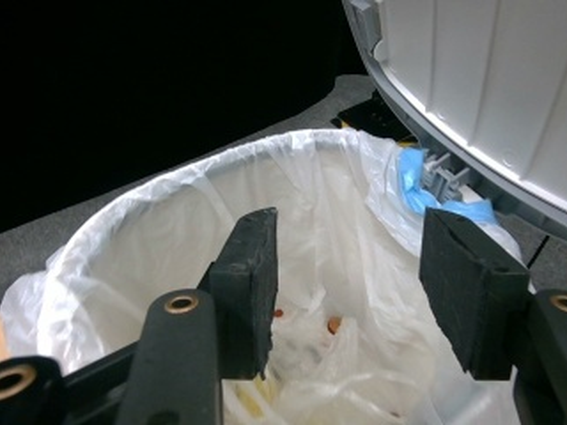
Query: How far back from the lens is the spot at pixel [473, 64]?
Result: 16.0 cm
Query: what depth is the spot at pixel [374, 261] at
Result: 27.9 cm
Query: Between the spot at pixel [376, 227] and the spot at pixel [346, 91], which is at greater depth?
Result: the spot at pixel [346, 91]
Query: The spot at pixel [162, 317] vs the spot at pixel [473, 41], which is nearer the lens?
Result: the spot at pixel [162, 317]
Query: the depth at the spot at pixel [470, 144]?
Result: 18.9 cm
